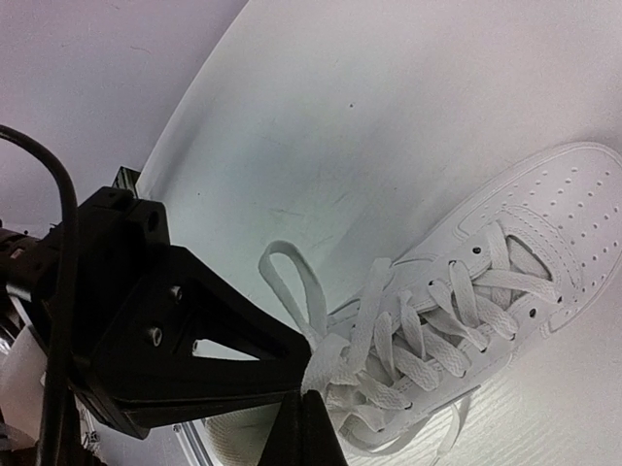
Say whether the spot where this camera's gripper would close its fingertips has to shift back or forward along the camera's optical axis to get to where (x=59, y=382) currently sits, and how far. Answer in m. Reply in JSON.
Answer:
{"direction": "back", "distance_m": 0.025}

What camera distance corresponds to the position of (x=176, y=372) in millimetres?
97

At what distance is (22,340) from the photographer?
81 millimetres

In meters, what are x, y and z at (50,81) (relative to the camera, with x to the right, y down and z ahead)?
(-0.409, -0.246, 0.393)

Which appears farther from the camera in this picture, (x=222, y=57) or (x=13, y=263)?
(x=222, y=57)

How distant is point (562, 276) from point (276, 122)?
30.6 centimetres

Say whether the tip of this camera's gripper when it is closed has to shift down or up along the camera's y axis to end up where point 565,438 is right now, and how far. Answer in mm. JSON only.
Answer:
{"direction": "down", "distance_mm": 75}

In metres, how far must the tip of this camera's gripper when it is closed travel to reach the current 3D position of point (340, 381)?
0.033

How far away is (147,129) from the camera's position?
21.64 inches

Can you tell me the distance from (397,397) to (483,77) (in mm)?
228

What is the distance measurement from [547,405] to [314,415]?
174 millimetres

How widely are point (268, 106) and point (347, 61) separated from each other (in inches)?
4.21

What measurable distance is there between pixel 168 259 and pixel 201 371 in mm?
49

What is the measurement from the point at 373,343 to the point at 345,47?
293mm

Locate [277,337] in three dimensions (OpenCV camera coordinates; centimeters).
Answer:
(-1.0, 4.0, 12.5)

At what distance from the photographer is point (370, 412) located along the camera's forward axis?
11.6 cm

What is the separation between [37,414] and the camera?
0.078 metres

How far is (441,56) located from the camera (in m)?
0.235

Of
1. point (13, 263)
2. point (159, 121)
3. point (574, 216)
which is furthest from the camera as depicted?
point (159, 121)

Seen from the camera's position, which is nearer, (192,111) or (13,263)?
(13,263)

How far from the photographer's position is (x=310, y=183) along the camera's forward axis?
0.992ft

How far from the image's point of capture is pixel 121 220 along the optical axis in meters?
0.108

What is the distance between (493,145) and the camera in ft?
0.661

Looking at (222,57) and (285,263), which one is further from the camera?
(222,57)

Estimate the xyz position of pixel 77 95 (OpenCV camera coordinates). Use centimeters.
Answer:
(-37.7, -23.0, 43.7)

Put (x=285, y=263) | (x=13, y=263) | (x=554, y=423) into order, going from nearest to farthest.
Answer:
(x=13, y=263)
(x=554, y=423)
(x=285, y=263)

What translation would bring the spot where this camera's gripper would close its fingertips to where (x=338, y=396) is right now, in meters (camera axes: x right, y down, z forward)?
(0.012, 0.014, 0.029)
